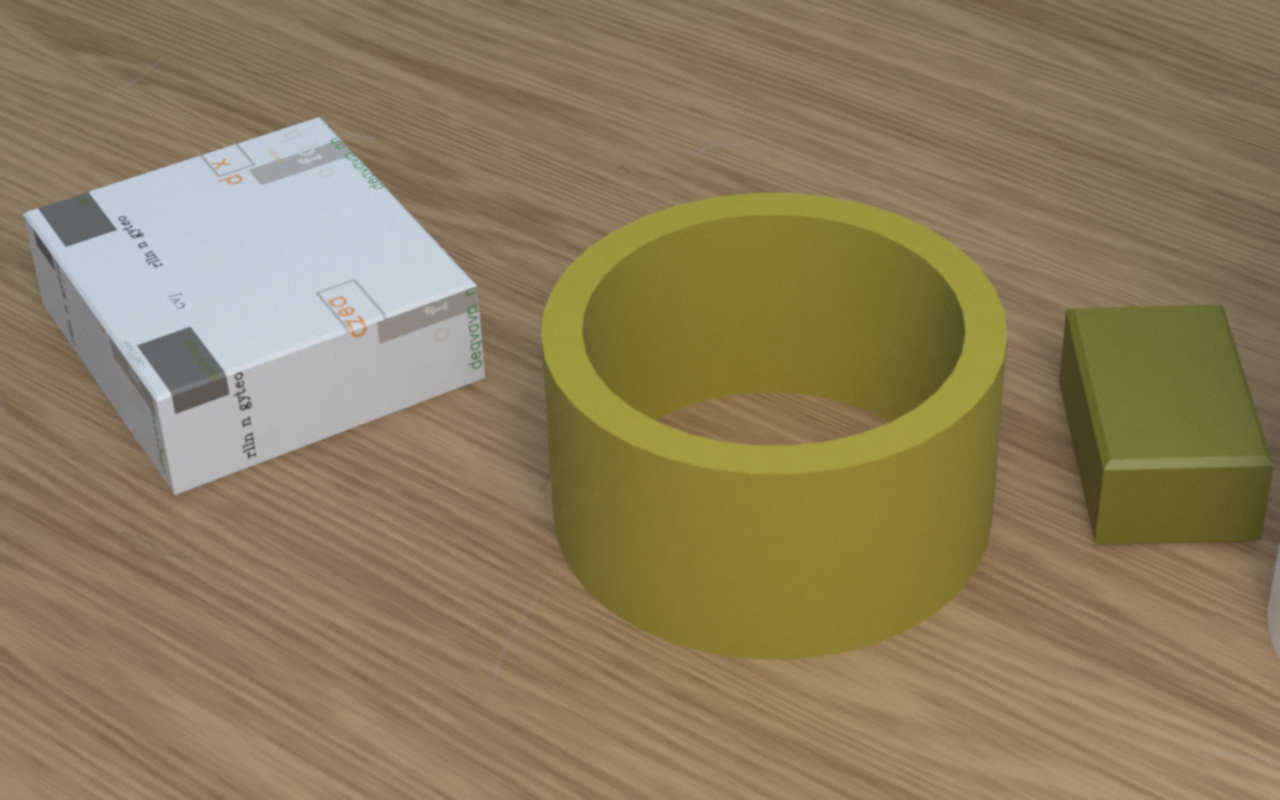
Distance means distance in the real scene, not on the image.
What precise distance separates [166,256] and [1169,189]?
24.3cm

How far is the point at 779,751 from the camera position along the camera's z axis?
0.47 m

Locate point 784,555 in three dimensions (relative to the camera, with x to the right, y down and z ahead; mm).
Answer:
(27, 29, 471)

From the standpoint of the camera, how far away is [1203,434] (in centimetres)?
50.2

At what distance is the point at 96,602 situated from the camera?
506 millimetres

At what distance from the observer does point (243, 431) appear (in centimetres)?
53.1

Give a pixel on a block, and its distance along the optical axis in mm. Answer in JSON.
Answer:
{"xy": [1163, 425], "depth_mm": 505}

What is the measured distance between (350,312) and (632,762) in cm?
12.6

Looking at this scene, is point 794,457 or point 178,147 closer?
point 794,457

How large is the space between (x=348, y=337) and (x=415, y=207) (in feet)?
0.29

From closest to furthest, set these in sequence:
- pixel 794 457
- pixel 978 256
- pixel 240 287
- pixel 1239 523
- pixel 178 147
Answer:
pixel 794 457, pixel 1239 523, pixel 240 287, pixel 978 256, pixel 178 147

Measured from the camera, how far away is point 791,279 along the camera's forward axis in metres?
0.53

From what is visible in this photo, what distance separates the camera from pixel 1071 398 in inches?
21.03

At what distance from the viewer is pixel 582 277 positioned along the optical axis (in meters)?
0.51

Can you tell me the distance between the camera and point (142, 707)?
0.48 metres

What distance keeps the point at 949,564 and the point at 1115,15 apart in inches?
9.45

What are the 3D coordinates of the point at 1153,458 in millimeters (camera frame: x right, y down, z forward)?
(103, 12, 497)

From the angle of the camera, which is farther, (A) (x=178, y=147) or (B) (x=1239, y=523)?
(A) (x=178, y=147)
